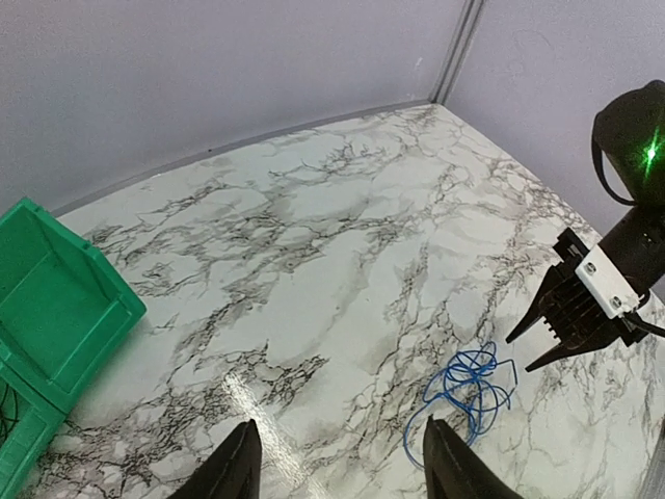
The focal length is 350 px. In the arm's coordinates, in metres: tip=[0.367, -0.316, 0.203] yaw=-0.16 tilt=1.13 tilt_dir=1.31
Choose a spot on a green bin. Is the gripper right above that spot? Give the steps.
Green bin: pixel (52, 313)
Where the gripper would land: (294, 477)
Offset right in the picture ≈ -0.258 m
Offset up in the picture ≈ 0.110 m
Picture right, in the arm's axes = (cos(yaw), sin(yaw)) = (cos(-0.16), sin(-0.16)) = (0.987, -0.159)
Picture up, in the arm's axes = (-sin(yaw), cos(yaw)) = (0.159, 0.987)
Move = offset right × picture right + offset up × picture up = -0.258 × (0.987, -0.159) + 0.110 × (0.159, 0.987) = (-0.237, 0.150) m
Goal = tip + move = (0.367, -0.316) + (-0.237, 0.150) = (0.130, -0.166) m
Distance to move = √((-0.237)² + 0.150²) = 0.280 m
Lined up (within 0.02 m)? 0.280 ≥ 0.02, so no
